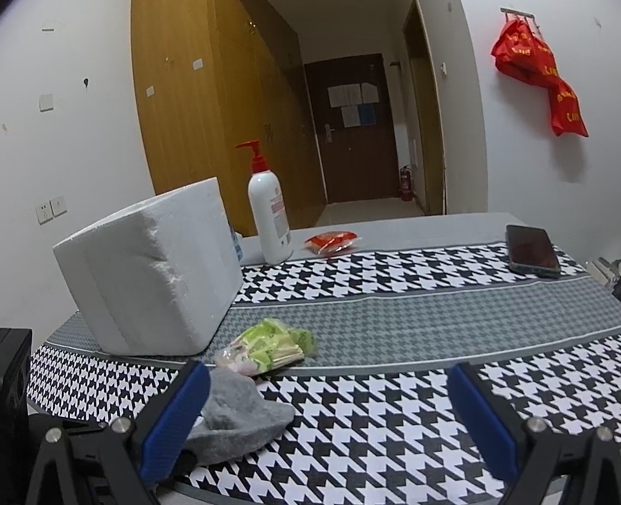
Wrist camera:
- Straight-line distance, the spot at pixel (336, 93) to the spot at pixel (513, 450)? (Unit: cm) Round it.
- 404 centimetres
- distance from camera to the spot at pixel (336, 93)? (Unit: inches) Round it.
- 135 inches
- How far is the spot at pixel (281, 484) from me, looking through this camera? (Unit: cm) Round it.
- 14 centimetres
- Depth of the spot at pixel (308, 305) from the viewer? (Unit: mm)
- 331 millimetres
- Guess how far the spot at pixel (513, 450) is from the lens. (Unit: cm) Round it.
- 5 centimetres
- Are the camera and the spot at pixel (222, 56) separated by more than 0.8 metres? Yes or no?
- yes
